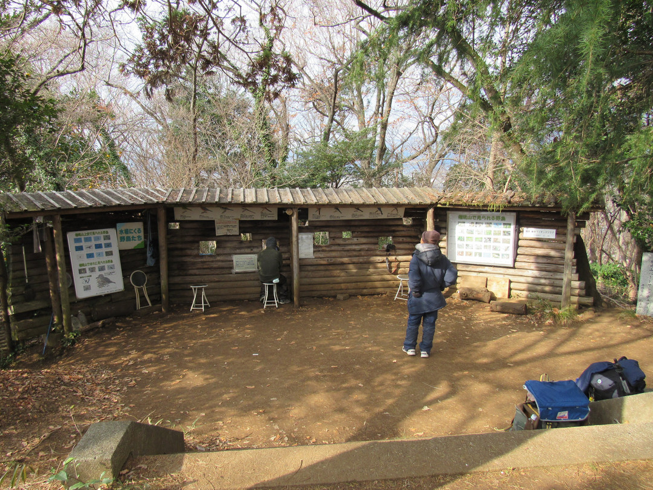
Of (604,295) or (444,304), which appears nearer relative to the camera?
(444,304)

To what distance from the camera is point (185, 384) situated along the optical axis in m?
5.32

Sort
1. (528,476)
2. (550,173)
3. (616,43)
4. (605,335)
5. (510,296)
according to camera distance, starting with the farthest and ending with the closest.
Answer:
(510,296)
(605,335)
(550,173)
(616,43)
(528,476)

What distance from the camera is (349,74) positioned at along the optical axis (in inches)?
281

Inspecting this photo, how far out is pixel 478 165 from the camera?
13668mm

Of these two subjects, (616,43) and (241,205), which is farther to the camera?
(241,205)

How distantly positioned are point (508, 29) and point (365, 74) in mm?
2486

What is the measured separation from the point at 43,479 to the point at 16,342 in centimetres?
578

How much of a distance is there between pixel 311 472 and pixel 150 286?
7.99 metres

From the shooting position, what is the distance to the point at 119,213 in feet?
28.1

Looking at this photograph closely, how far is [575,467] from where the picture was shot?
7.89 ft

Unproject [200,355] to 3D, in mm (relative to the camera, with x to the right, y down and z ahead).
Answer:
(-2193, 1923, 6373)

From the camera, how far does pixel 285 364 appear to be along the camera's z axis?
6012 millimetres

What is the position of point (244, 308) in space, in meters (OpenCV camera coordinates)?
(-2.03, 1.59, 9.10)

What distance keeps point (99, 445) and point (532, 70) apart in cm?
594

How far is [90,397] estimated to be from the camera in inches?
186

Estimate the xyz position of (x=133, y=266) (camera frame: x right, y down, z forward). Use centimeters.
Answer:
(-457, 51, 869)

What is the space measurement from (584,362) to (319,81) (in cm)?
1881

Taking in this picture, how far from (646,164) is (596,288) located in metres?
5.37

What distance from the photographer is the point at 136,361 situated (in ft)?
20.0

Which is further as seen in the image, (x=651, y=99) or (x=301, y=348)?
(x=301, y=348)

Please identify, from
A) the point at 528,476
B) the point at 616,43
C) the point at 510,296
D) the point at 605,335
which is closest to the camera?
the point at 528,476

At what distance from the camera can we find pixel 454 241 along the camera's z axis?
965cm
